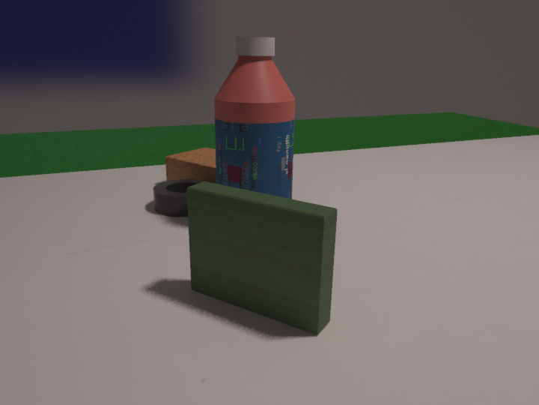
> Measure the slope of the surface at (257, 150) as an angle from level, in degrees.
90
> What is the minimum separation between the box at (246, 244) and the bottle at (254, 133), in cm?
7.9
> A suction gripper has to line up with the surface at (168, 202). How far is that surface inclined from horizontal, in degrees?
90
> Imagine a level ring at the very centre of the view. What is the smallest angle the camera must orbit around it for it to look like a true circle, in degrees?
71
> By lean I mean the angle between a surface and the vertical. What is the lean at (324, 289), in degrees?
0
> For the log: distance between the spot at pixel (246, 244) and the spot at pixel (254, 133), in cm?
11.8
